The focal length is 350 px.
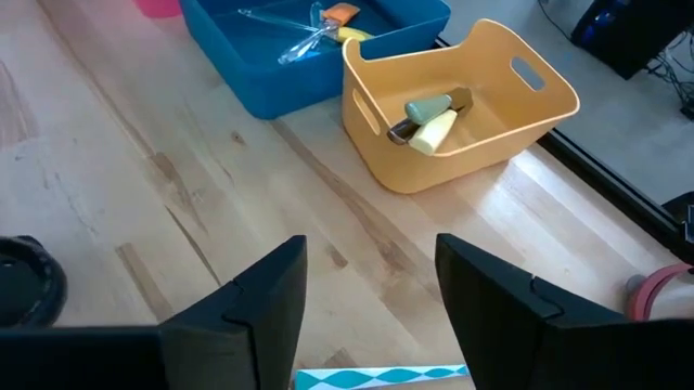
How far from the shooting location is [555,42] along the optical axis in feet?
7.325

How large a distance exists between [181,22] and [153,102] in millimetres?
129

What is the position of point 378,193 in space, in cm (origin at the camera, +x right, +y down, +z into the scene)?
(3.1, 0.1, 32.1)

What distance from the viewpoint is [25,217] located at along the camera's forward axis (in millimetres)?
251

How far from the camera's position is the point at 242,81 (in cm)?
31.3

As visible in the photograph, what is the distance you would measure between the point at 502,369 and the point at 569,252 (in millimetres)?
311

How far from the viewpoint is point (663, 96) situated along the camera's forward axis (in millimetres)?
2127

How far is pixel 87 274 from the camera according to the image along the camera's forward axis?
0.784 ft

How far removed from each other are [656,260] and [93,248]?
0.489 m

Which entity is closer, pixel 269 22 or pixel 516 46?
pixel 516 46

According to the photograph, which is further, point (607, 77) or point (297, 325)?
point (607, 77)

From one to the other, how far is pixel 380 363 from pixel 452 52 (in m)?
0.317

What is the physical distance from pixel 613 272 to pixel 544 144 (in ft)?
0.489

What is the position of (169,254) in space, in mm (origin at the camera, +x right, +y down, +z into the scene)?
(-128, 45, 257)

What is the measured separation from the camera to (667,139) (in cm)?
191.1

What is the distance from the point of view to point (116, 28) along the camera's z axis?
0.373 meters

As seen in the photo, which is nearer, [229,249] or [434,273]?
[229,249]

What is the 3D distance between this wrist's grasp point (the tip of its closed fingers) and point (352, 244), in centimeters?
18.2

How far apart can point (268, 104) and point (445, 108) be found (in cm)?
15.7

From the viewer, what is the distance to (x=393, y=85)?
374 millimetres

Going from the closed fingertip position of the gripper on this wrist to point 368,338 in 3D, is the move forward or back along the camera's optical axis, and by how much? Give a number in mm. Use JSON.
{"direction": "forward", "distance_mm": 142}

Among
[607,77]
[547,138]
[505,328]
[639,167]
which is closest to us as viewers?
[505,328]

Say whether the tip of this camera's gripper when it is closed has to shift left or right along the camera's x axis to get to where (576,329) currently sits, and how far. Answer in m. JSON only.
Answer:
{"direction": "right", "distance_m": 0.023}

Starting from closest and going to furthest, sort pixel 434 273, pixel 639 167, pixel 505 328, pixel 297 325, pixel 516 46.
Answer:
pixel 505 328
pixel 297 325
pixel 434 273
pixel 516 46
pixel 639 167

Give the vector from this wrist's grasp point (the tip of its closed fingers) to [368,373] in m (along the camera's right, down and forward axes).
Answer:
(0.005, 0.100, 0.122)

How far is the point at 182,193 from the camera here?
0.285 metres

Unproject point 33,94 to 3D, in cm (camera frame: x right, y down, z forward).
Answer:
(-27.5, -8.6, 30.8)
